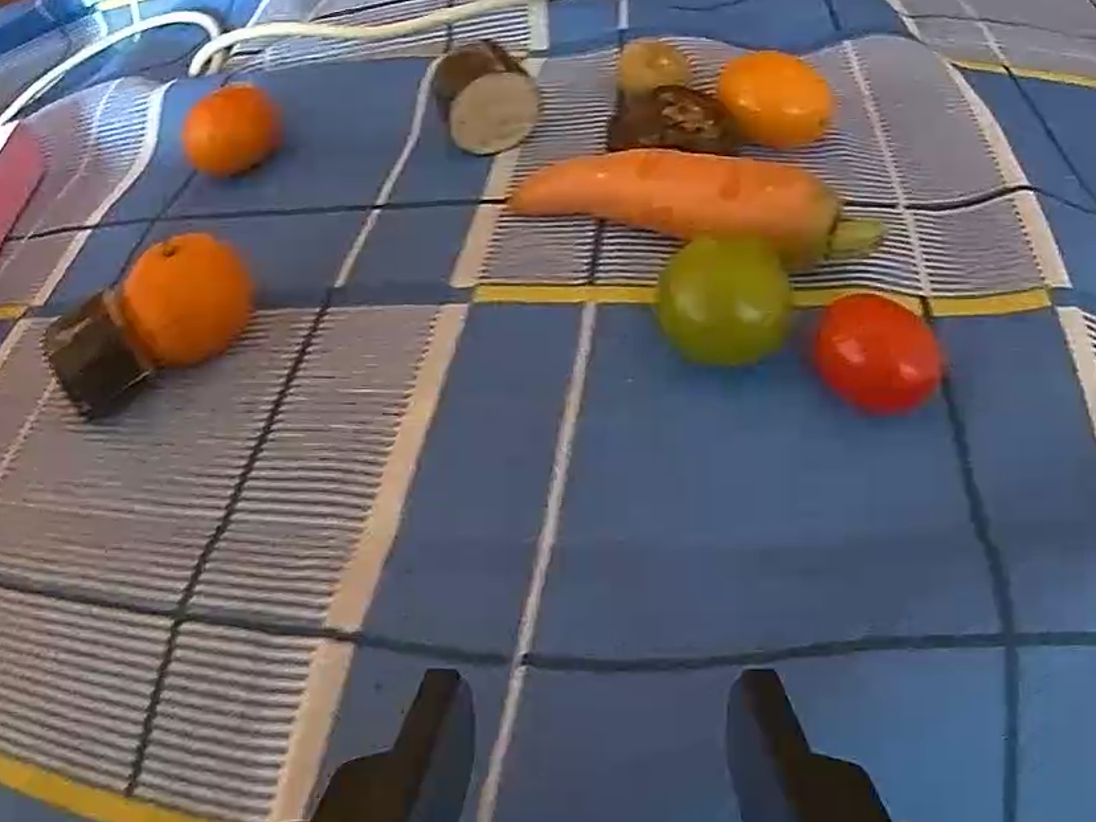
When swapping the dark wrinkled fruit at column 685, row 119 and the red tomato at column 876, row 352, which object travels toward the right of the frame: the dark wrinkled fruit at column 685, row 119 or the red tomato at column 876, row 352?
the dark wrinkled fruit

With pixel columns counted from the left edge, is the green tomato at column 722, row 305's column minus the centre column negative or positive?
positive

